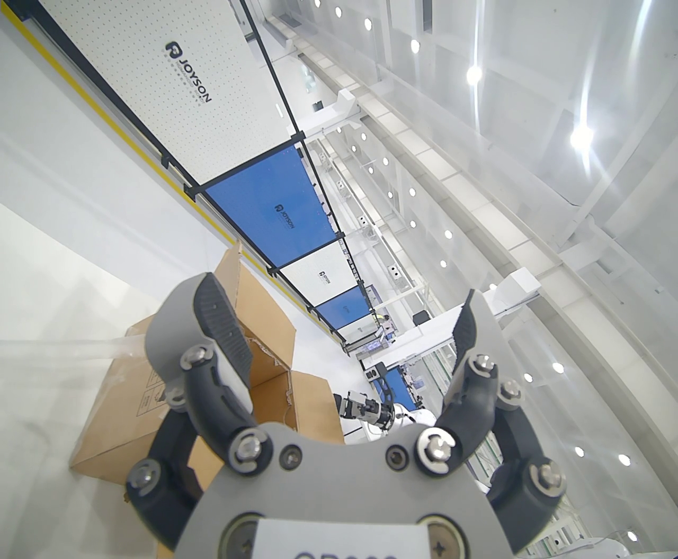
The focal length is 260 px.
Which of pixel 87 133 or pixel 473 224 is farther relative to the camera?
pixel 473 224

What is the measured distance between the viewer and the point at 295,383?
1.920 feet

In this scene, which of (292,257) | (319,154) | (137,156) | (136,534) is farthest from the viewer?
(319,154)

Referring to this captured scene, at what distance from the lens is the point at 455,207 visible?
28.070ft

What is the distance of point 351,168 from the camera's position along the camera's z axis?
11.464 meters

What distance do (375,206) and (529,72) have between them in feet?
20.729

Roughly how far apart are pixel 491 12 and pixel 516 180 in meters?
4.467

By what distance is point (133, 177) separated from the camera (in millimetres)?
1569

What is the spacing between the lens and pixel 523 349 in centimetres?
805.3

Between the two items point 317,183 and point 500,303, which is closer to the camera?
point 317,183

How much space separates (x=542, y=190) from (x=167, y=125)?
27.983 ft

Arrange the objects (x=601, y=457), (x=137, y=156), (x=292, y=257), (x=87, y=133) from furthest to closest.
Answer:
(x=601, y=457), (x=292, y=257), (x=137, y=156), (x=87, y=133)

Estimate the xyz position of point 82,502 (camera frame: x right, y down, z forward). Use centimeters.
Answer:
(-30.2, 25.6, 25.3)

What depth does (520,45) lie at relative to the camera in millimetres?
5765

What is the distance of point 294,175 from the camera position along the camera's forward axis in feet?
8.159

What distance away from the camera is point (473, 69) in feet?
22.994

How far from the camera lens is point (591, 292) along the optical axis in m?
6.214

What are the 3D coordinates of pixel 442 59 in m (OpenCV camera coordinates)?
(3.128, -7.160, 7.829)

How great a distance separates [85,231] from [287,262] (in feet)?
8.012

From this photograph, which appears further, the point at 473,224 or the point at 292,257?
the point at 473,224

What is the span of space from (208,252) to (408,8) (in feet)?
35.658

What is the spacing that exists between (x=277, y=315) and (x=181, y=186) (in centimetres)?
214.7

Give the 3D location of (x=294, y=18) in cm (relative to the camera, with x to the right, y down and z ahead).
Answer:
(-263.1, -1338.5, 1215.3)
